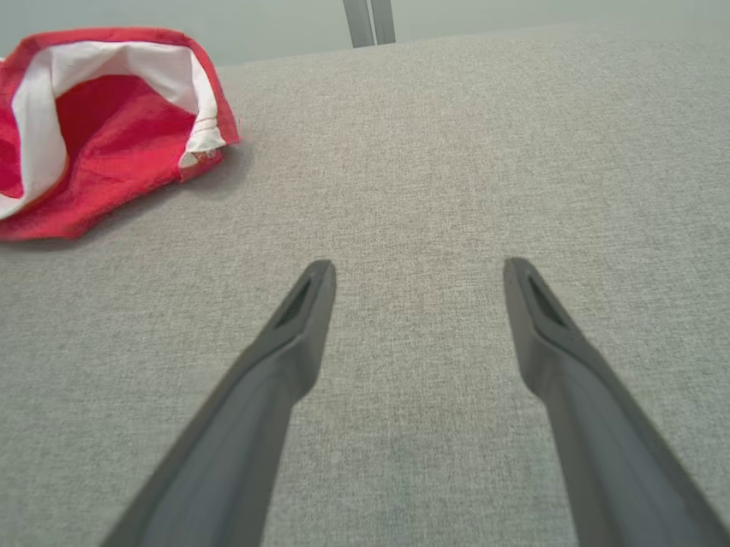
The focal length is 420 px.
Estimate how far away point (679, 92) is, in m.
0.292
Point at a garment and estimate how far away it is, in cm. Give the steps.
Position in the image: (9, 145)
Opposite edges: (43, 236), (47, 33)
Size in pixels = sqrt((47 - 43)**2 + (236 - 33)**2) = 203 px
Actual size ~ 11.4 cm
Distance = focal length * actual size / size in pixels = 420 * 11.4 / 203 = 23.6 cm
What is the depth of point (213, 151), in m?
0.268
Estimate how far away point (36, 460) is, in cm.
17.2
